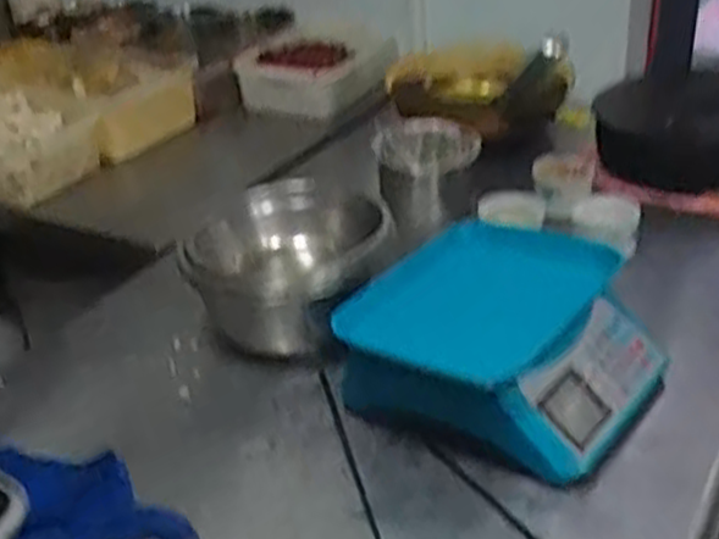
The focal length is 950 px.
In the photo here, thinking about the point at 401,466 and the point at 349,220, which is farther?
the point at 349,220

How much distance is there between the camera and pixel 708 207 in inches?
50.78

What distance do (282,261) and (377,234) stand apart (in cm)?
13.6

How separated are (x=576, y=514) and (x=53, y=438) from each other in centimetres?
54.0

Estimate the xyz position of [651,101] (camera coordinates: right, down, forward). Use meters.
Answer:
(0.413, -0.238, 1.363)

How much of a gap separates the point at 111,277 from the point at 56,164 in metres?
0.246

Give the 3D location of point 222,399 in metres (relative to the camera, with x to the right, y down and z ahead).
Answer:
(-0.149, 0.142, 1.036)

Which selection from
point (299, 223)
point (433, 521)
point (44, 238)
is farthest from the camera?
point (44, 238)

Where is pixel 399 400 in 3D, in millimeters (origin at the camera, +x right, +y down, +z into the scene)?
(39, 127, 927)

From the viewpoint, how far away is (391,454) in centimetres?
92.3

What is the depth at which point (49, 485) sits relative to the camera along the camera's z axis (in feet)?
2.839

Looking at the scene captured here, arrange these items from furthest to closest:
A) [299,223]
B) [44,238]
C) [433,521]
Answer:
[44,238] → [299,223] → [433,521]

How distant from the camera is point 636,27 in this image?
65.02 inches

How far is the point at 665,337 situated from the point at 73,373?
0.717 metres

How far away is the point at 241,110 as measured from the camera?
1655 millimetres

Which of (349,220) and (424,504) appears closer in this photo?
(424,504)

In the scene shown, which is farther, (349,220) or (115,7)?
(115,7)

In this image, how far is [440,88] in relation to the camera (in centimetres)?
159.5

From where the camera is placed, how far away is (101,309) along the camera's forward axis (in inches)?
44.80

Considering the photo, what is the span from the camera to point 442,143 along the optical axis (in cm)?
138.0

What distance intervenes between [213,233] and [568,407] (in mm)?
440

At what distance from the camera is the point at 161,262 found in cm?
122.7

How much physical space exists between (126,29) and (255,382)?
102.8 cm
